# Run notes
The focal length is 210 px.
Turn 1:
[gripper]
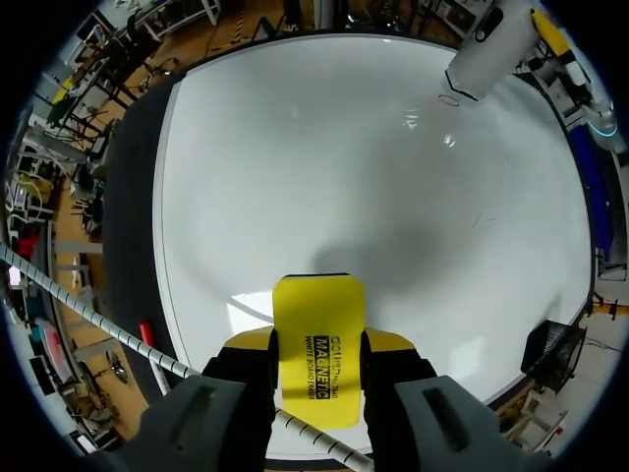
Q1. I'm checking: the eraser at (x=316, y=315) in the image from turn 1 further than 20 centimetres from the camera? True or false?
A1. False

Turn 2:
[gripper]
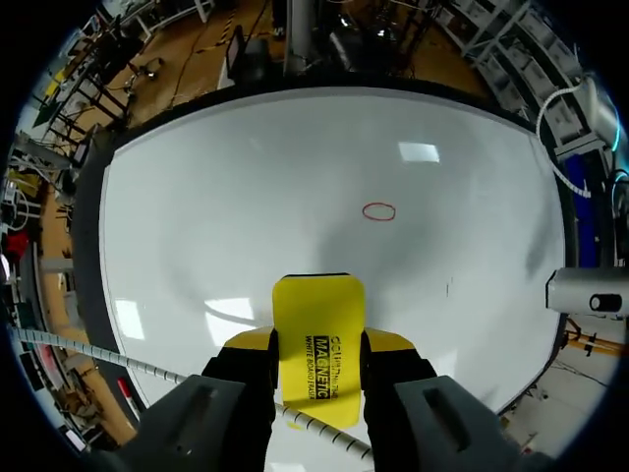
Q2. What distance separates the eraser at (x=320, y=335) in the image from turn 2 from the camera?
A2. About 9.3 centimetres

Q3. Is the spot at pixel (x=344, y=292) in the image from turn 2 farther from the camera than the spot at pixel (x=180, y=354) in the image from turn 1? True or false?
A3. False

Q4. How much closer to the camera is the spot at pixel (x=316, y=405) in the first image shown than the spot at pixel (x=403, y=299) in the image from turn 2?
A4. 10.1 centimetres

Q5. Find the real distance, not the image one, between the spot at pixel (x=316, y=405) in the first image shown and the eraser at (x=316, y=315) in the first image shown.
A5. About 5.5 centimetres

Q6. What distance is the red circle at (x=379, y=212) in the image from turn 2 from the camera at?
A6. About 19.1 centimetres

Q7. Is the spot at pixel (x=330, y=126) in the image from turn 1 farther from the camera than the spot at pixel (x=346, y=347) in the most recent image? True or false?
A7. True

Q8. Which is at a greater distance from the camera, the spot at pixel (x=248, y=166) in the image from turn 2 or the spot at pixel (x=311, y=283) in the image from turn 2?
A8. The spot at pixel (x=248, y=166) in the image from turn 2

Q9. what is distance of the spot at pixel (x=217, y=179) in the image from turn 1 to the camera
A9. About 18.1 centimetres

